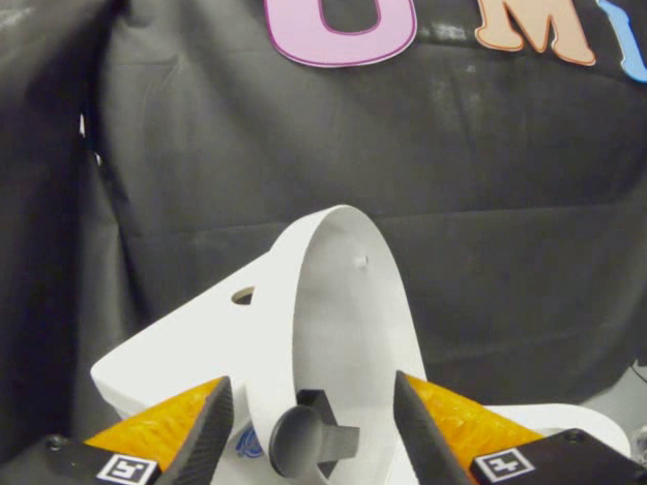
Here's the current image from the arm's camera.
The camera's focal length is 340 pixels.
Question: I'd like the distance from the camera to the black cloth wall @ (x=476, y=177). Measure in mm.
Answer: About 582 millimetres

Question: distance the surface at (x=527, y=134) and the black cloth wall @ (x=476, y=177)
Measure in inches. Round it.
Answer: About 6 inches

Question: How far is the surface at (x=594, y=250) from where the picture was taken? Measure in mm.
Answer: About 621 millimetres

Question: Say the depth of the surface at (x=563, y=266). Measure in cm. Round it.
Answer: About 63 centimetres

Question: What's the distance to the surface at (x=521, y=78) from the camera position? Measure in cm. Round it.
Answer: About 50 centimetres

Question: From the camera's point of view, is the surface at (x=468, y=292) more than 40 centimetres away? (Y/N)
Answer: Y

